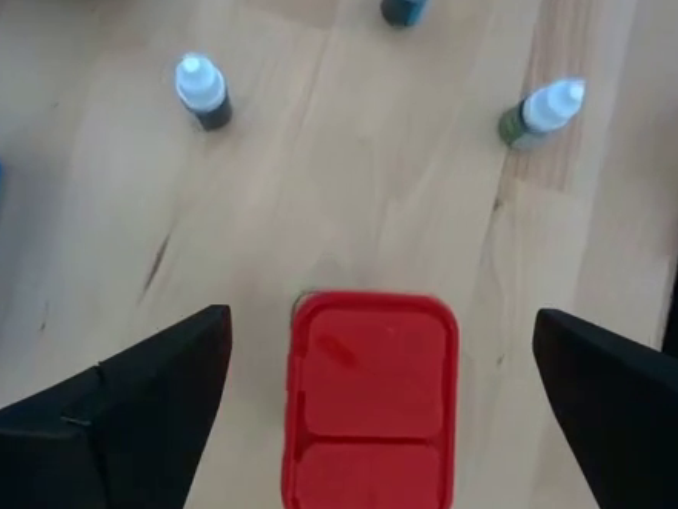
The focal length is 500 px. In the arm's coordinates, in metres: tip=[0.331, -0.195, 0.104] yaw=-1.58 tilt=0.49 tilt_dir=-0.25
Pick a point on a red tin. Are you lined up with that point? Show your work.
Red tin: at (368, 399)
Spot straight below the gripper: (360, 324)
Gap right in the picture: about 0.002 m
Gap up in the picture: about -0.020 m
Picture right, in the arm's axes = (cos(yaw), sin(yaw)) = (cos(-1.58), sin(-1.58)) = (-0.009, -1.000)
Picture up, in the arm's axes = (-sin(yaw), cos(yaw)) = (1.000, -0.009)
Move = gap right * picture right + gap up * picture up = 0.002 * (-0.009, -1.000) + (-0.020) * (1.000, -0.009) = (-0.020, -0.002) m
Target = tip + move = (0.331, -0.195) + (-0.020, -0.002) = (0.311, -0.197) m
Distance to move = sqrt((-0.020)^2 + (-0.002)^2) = 0.02010 m
Lined up (within 0.02 m)? 0.02010 >= 0.02, so no
